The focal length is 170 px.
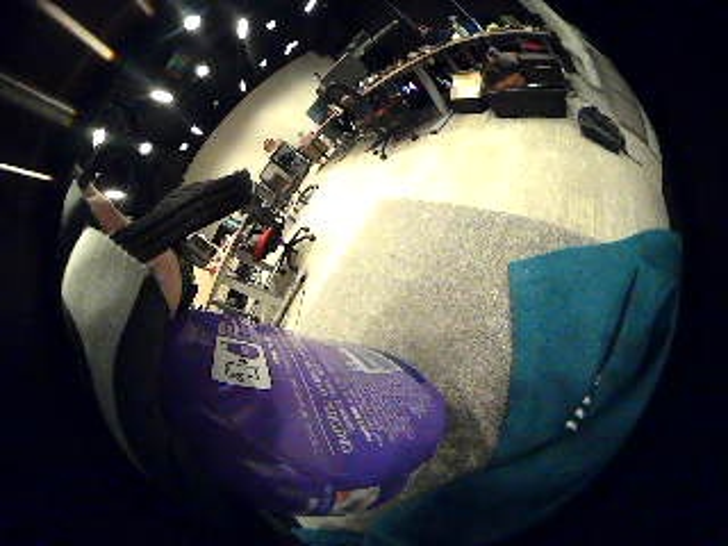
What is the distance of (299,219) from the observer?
308.3 centimetres

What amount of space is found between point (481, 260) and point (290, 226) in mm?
3556

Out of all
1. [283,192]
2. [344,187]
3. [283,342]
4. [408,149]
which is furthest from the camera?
[283,192]

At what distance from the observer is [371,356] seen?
0.097m

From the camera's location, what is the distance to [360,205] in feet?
5.189

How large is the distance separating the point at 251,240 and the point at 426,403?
8.664 ft

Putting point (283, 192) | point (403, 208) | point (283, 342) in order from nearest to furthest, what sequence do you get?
1. point (283, 342)
2. point (403, 208)
3. point (283, 192)

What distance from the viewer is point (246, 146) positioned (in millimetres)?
4019

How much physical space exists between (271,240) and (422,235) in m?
2.025

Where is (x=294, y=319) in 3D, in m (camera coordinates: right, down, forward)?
(-0.687, 0.522, 1.456)

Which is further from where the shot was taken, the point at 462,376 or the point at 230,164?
the point at 230,164

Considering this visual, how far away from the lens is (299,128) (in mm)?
4429

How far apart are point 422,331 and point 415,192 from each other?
122.6 cm

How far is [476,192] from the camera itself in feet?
2.616

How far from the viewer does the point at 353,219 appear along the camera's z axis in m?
1.531

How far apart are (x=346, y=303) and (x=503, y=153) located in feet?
4.021

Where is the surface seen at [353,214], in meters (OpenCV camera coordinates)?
(-0.147, -0.454, 1.582)

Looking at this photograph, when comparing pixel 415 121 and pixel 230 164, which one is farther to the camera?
pixel 230 164

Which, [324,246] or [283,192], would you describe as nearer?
[324,246]

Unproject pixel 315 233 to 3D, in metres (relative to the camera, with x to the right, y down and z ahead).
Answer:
(-0.681, -0.375, 2.082)

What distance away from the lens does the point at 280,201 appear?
12.462ft

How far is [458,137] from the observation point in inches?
43.08

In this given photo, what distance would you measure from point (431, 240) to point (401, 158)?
1.747 meters
